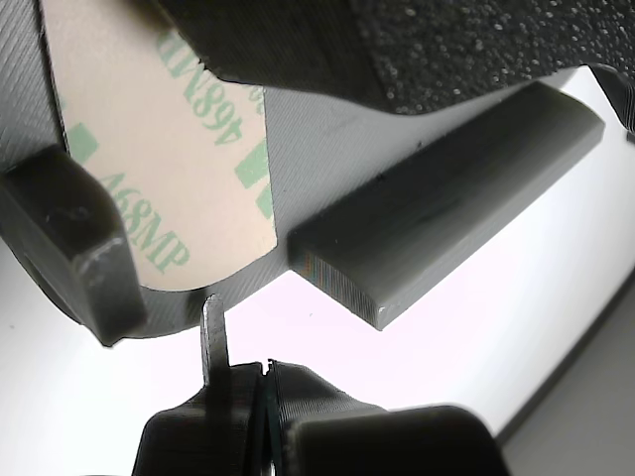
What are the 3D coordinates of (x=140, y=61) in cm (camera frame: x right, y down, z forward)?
(-2.3, -2.3, 7.7)

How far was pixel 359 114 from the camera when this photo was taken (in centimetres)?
11.6

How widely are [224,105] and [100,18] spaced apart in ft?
0.085

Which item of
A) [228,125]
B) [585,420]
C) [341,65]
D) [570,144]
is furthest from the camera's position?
[585,420]

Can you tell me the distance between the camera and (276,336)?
9.15 inches

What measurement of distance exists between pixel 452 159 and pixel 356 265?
0.037 metres

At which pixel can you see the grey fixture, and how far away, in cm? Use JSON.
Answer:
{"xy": [437, 213], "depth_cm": 12.4}

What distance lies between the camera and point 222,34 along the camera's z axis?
0.204ft

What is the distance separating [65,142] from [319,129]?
4.7 cm

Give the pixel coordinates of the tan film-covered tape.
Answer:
[150,168]

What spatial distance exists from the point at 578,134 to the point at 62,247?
0.125 m

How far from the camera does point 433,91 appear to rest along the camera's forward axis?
6.4 centimetres

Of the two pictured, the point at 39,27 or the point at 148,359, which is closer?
the point at 39,27

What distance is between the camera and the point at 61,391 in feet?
0.535

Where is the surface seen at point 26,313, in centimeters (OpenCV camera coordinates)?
(-7.0, 1.4, 14.3)

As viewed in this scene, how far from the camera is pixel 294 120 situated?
0.344 ft

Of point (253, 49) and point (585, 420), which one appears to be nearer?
point (253, 49)

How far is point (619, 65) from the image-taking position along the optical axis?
0.218ft

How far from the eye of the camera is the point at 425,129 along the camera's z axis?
0.443 feet
